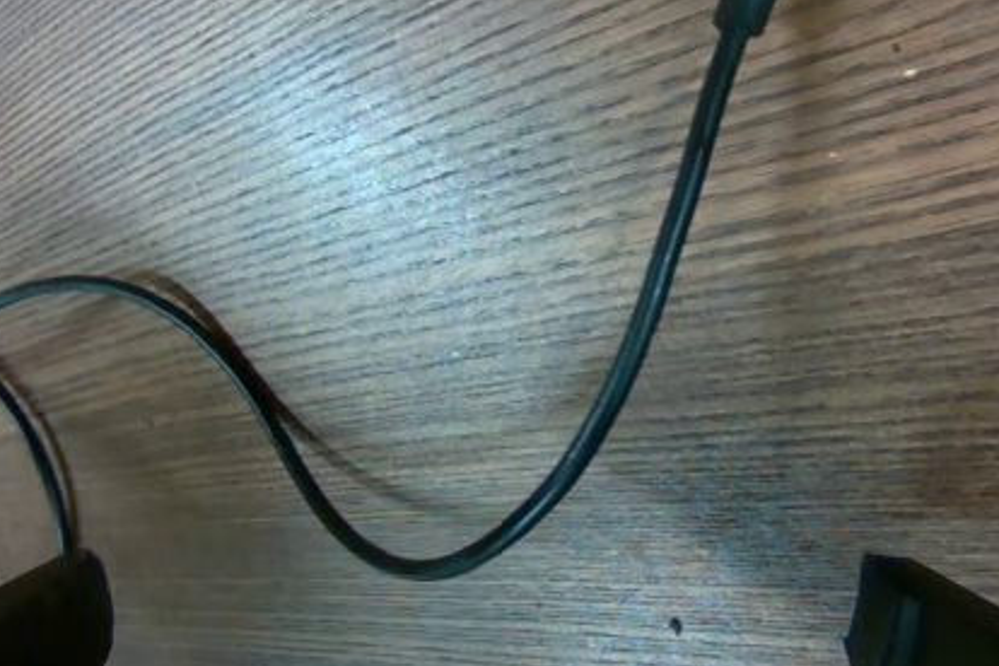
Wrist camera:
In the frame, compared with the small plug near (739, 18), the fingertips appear lower.
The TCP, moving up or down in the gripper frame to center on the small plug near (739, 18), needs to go 2.5 inches up.
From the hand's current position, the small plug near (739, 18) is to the right.
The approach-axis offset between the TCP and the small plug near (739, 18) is 1.3 inches.
